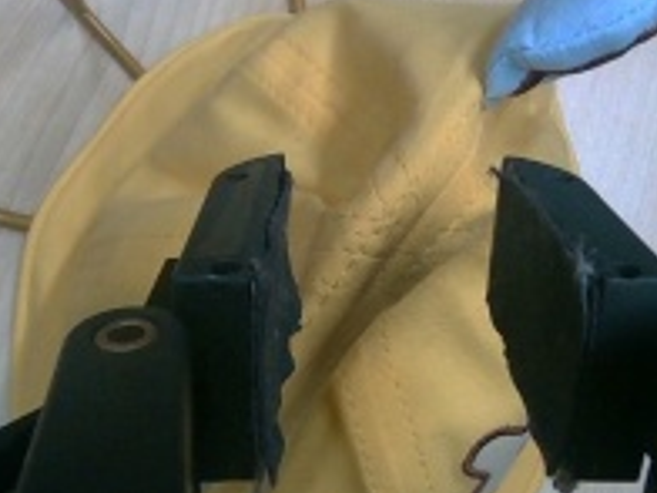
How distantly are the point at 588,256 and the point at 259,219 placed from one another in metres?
0.038

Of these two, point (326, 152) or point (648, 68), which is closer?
point (326, 152)

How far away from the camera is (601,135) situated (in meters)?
0.271

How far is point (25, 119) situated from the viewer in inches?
9.84

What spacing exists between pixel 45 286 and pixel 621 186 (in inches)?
8.05

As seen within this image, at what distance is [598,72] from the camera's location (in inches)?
10.83

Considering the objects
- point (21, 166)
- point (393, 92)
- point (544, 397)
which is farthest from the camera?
point (21, 166)

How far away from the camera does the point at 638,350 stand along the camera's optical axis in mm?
76

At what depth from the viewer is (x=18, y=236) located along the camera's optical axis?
9.57 inches

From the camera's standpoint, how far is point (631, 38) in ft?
0.387

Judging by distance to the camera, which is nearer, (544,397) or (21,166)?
(544,397)

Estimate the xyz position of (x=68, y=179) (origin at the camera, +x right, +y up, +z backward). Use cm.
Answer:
(-8.7, 2.3, -24.2)

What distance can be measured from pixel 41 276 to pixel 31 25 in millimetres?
93

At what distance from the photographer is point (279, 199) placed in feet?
0.322

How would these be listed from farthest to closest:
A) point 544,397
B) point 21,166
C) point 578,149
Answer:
point 578,149
point 21,166
point 544,397

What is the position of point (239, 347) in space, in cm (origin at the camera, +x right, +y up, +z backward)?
(-1.0, -1.1, -7.9)

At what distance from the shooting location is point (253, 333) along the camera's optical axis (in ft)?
0.258

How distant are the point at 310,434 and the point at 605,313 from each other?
0.095 metres

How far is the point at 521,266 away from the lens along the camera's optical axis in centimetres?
9.5

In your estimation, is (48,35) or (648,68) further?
(648,68)

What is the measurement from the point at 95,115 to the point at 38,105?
20mm

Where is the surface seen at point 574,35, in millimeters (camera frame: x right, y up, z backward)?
(40, 35, -117)
